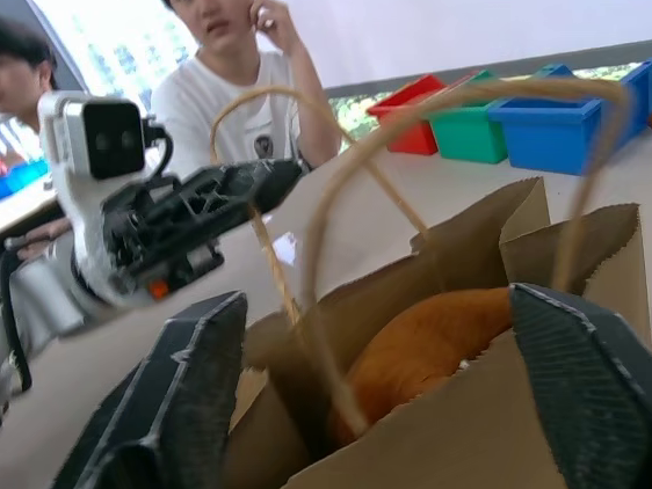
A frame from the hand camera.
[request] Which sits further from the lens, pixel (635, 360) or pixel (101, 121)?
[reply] pixel (101, 121)
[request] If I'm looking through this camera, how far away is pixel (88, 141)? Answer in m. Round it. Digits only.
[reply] 0.24
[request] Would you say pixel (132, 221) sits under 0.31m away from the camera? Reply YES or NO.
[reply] YES
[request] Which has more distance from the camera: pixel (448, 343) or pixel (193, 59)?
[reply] pixel (193, 59)
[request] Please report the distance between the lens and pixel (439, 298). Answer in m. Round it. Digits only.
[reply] 0.23
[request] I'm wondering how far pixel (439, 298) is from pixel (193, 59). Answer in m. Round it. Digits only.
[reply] 0.83
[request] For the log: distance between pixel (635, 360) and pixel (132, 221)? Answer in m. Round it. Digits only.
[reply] 0.22
